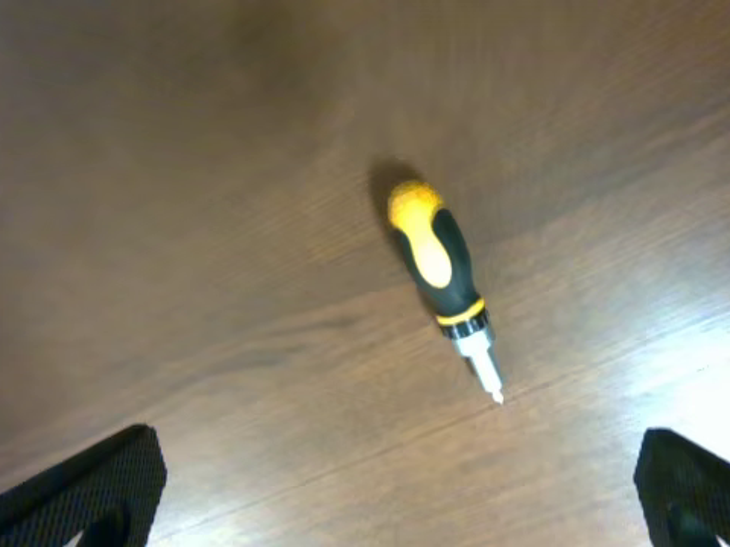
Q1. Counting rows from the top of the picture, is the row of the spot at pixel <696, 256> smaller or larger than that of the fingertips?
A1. The row number is smaller for the spot at pixel <696, 256>.

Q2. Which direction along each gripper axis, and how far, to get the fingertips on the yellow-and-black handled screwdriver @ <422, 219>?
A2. Along the gripper's own axes, the yellow-and-black handled screwdriver @ <422, 219> is offset from the fingertips by 0.010 metres to the right, 0.001 metres up and 0.139 metres forward.

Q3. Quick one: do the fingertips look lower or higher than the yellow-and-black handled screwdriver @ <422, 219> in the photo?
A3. In the photo, the fingertips appear lower than the yellow-and-black handled screwdriver @ <422, 219>.

